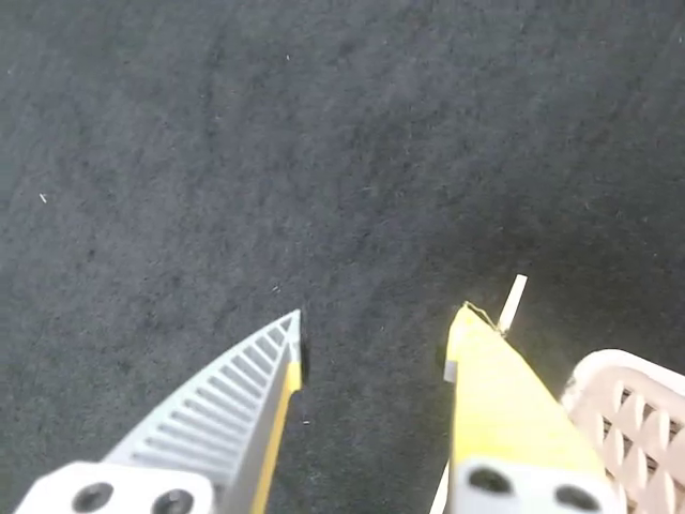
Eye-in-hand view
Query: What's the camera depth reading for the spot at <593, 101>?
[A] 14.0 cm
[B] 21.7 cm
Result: B
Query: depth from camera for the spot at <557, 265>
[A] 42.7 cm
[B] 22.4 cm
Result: B
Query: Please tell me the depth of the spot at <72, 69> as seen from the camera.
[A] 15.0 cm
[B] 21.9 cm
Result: B
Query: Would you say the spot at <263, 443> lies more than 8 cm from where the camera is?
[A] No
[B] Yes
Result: B
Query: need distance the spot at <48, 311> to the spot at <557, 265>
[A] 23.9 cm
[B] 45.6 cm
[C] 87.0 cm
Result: A
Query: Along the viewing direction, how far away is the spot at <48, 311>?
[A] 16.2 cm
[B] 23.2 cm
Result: B
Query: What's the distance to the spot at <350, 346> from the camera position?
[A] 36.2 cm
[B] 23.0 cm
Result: B
